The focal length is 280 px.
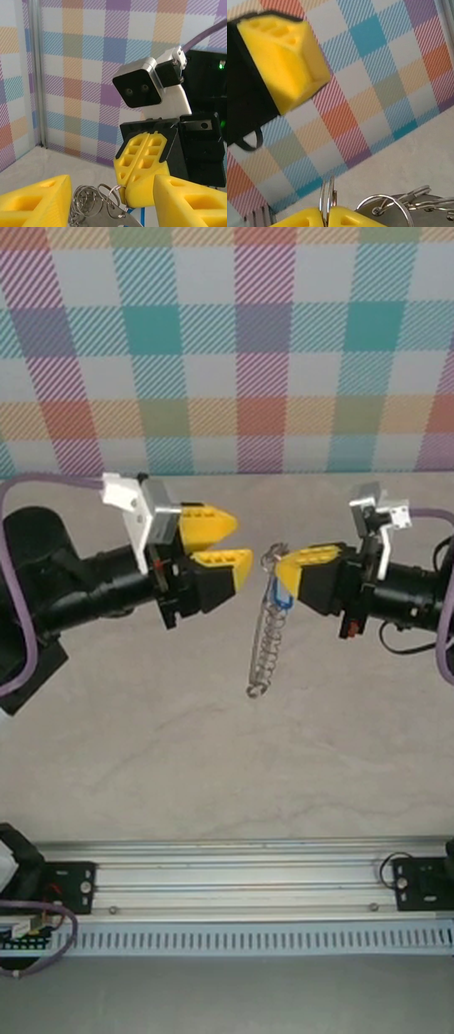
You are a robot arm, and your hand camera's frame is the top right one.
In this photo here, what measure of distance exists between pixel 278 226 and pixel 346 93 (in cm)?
72.8

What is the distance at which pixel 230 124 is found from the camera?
0.17 m

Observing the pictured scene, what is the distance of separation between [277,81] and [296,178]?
0.72 metres

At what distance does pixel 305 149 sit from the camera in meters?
0.81

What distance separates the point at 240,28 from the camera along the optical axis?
0.499 ft

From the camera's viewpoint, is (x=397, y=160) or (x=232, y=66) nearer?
(x=232, y=66)

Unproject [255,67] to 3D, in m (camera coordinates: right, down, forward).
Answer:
(-0.051, -0.027, 0.164)

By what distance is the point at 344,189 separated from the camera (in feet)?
2.42

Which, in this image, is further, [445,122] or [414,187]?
[445,122]

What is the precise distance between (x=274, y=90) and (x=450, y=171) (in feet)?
1.91

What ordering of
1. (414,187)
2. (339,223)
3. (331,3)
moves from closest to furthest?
(339,223), (414,187), (331,3)

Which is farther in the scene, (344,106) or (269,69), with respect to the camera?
(344,106)

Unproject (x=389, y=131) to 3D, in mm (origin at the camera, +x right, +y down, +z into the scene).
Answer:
(153, 58, 892)

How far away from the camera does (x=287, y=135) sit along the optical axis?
77.2 cm

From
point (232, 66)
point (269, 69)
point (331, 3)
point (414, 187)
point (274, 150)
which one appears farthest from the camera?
point (274, 150)

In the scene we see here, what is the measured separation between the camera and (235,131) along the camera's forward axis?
17.3 centimetres

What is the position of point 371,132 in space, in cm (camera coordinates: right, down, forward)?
(9.5, 5.9, 86.8)

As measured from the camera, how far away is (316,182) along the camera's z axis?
853 millimetres

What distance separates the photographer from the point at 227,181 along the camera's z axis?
0.75m

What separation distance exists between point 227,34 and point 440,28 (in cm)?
79.2

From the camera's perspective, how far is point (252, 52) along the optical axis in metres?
0.15

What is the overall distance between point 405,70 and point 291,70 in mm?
757

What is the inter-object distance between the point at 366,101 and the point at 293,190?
1.113ft
